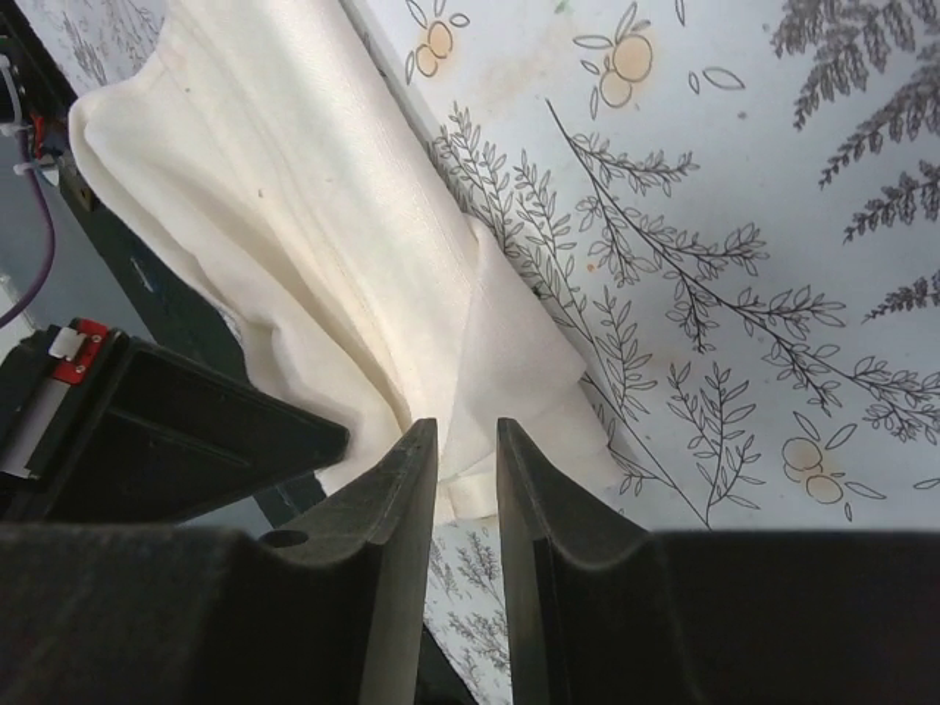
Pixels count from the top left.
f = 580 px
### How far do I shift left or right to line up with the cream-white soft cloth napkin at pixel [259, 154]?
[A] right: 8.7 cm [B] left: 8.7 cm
B

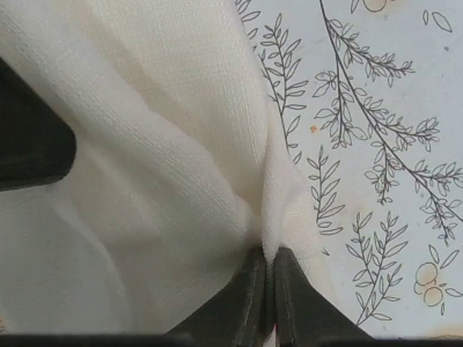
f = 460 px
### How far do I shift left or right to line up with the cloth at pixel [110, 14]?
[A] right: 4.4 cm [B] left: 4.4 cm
B

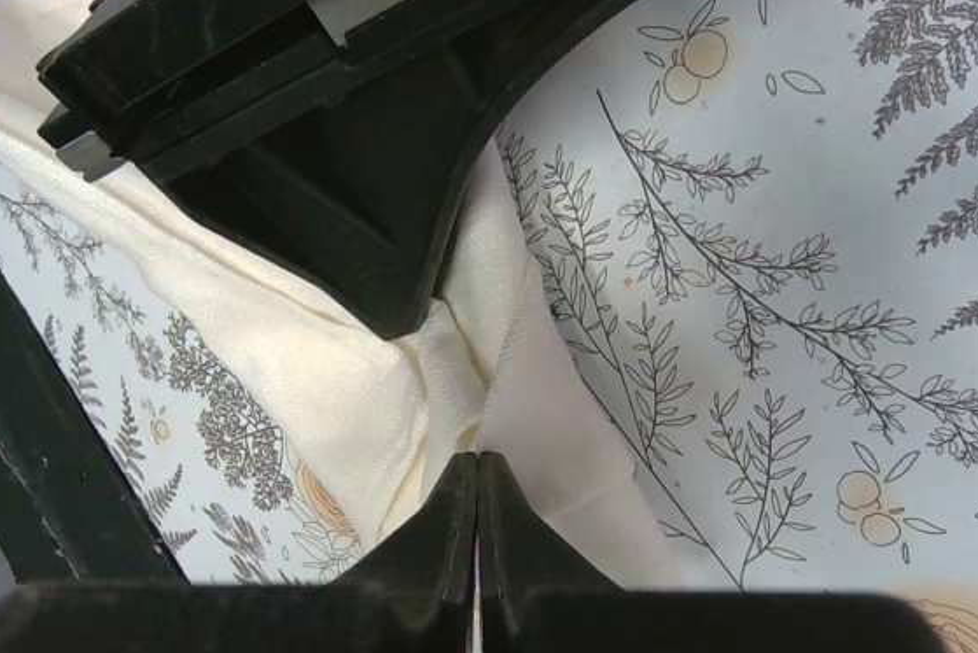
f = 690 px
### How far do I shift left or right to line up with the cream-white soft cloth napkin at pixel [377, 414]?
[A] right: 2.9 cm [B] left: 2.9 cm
B

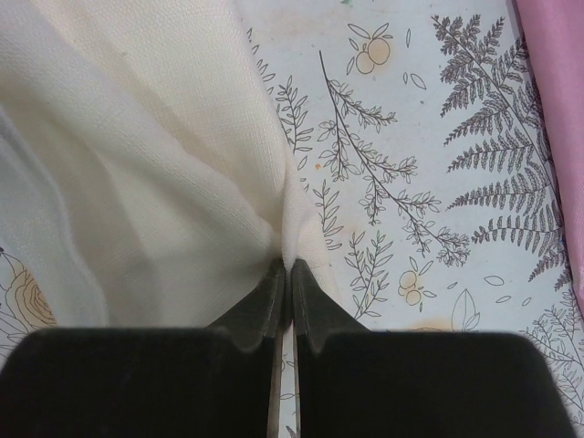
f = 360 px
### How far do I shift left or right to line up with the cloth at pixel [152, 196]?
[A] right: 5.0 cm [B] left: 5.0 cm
B

